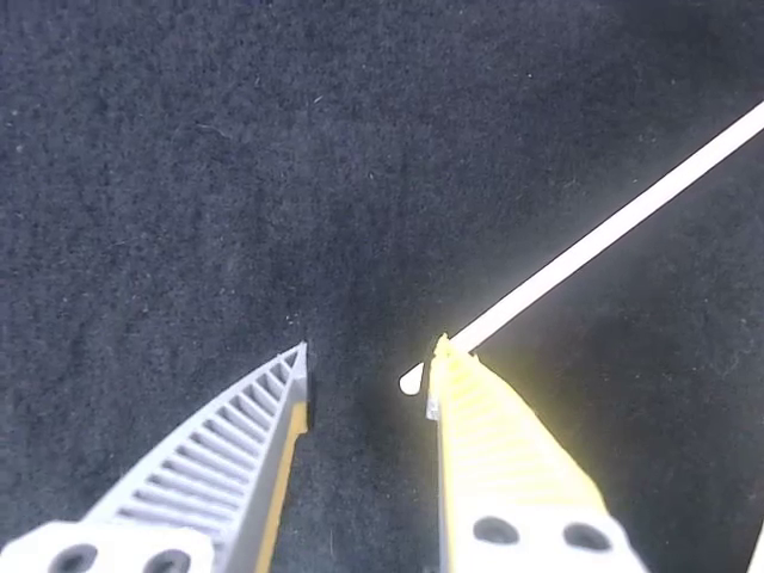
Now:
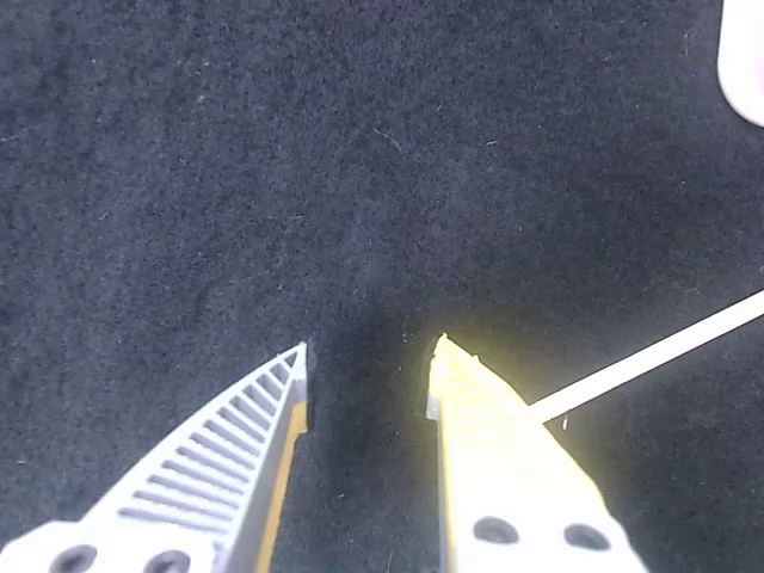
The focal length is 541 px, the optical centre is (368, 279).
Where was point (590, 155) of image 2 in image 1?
[425, 81]
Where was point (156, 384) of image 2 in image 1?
[59, 437]
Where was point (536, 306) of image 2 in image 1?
[413, 249]
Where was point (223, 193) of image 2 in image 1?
[70, 234]
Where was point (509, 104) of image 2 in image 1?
[327, 55]
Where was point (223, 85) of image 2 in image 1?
[40, 128]
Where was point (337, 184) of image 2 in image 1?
[178, 190]
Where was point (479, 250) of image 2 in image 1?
[339, 211]
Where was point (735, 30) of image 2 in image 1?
out of view
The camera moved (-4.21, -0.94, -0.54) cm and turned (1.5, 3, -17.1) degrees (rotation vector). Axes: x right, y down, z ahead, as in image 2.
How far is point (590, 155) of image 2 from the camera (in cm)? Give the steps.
Match in image 1: (425, 81)
Lens distortion: small
With the camera's turn undone = (425, 81) rotated by (-1.5, -3, 17.1) degrees = (449, 119)
Disparity in x = 449 - 590 = -141 px
Pixels from centre = 449 - 368 = 81 px
Depth = (focal length × move right - pixels from centre × move ahead) / disparity = (541 × (-4.21) - 81 × (-0.54)) / (-141) = (-2277.61 - (-43.74)) / (-141) = -2233.87 / (-141) = 15.8 cm
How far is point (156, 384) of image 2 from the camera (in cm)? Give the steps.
Match in image 1: (59, 437)
Lens distortion: small
With the camera's turn undone = (59, 437) rotated by (-1.5, -3, 17.1) degrees = (-18, 352)
Disparity in x = -18 - 156 = -174 px
Pixels from centre = -18 - 368 = -386 px
Depth = (focal length × move right - pixels from centre × move ahead) / disparity = (541 × (-4.21) - (-386) × (-0.54)) / (-174) = (-2277.61 - 208.44) / (-174) = -2486.05 / (-174) = 14.3 cm
